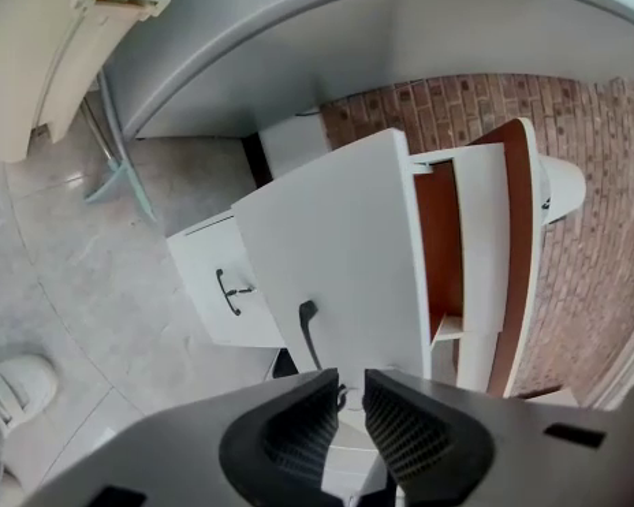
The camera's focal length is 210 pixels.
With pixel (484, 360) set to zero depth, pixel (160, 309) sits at 13.3 centimeters.
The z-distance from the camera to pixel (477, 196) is 23.8 centimeters.
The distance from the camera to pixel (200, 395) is 47.9 centimeters.
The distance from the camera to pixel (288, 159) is 82.3 centimeters.
